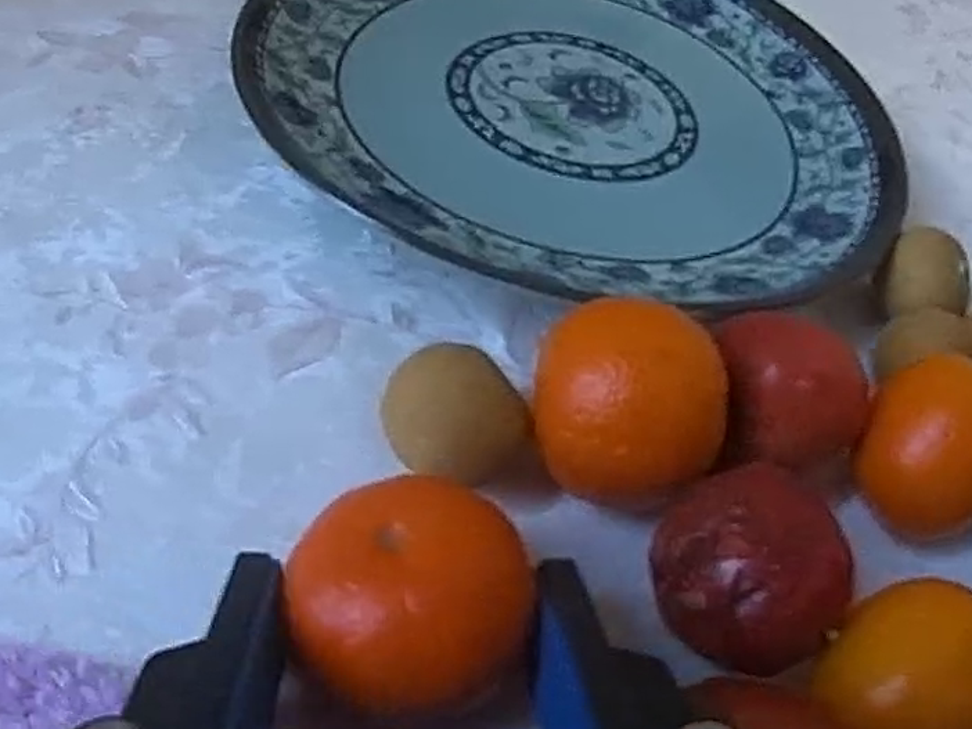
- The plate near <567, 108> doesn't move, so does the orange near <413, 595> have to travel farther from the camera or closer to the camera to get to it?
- farther
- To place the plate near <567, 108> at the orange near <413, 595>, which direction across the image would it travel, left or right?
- left
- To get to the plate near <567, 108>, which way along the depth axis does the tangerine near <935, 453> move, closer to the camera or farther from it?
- farther
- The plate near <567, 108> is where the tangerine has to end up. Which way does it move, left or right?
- left
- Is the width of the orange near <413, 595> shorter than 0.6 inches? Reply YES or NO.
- NO
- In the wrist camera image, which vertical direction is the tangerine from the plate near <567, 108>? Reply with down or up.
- down
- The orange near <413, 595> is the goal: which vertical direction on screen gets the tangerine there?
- down
